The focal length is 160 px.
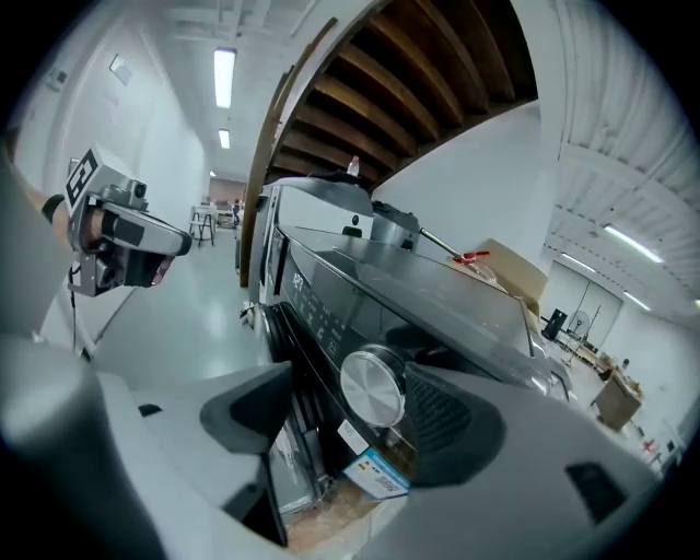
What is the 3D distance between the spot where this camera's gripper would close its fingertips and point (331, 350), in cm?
7.0

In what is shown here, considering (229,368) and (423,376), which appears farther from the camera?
(229,368)

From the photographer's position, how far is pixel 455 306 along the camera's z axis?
0.136m

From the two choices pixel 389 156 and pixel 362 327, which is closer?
pixel 362 327

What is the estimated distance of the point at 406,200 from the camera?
5.065 ft

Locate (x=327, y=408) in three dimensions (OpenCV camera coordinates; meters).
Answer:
(-0.029, 0.155, 0.177)

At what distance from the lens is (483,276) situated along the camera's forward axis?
69.4cm

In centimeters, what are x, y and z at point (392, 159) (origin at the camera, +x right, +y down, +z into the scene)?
(42.4, -127.6, 142.4)

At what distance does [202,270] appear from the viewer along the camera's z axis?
1.762m

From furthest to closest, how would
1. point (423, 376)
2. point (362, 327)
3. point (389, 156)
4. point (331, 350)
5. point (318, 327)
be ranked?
point (389, 156), point (318, 327), point (331, 350), point (362, 327), point (423, 376)

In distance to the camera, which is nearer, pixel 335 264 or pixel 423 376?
pixel 423 376

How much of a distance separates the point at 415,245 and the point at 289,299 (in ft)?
4.232

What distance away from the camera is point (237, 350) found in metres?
0.942

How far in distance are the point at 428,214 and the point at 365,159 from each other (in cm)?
83.3

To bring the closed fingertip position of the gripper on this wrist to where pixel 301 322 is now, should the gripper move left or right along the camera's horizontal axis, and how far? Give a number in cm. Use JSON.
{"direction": "left", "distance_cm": 6.3}

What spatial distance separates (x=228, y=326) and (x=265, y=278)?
66.0 centimetres

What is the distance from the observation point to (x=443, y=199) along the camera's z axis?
4.174 ft

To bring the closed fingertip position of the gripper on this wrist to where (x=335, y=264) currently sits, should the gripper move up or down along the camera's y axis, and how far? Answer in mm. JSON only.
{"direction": "up", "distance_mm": 71}

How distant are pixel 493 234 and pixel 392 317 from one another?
1.470m

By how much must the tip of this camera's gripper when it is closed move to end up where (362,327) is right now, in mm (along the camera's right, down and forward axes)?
(18, -15, 35)

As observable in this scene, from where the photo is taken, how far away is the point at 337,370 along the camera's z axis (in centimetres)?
16.3

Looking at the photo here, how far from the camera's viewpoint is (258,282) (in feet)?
2.997

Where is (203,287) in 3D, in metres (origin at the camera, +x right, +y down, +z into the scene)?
(-1.598, 0.033, 1.457)

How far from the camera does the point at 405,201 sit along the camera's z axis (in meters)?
1.555

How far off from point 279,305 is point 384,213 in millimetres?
1077

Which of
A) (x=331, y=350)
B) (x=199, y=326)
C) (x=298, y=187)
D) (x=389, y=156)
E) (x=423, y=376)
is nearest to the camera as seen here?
(x=423, y=376)

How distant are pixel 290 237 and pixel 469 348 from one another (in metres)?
0.298
